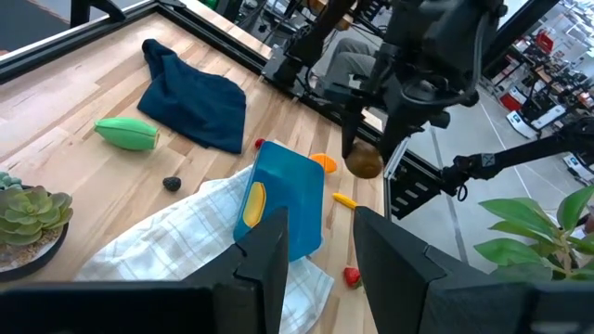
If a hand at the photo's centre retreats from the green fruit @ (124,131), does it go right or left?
right

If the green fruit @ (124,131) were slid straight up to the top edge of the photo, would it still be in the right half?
no

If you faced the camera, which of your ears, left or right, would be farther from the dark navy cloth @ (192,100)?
left

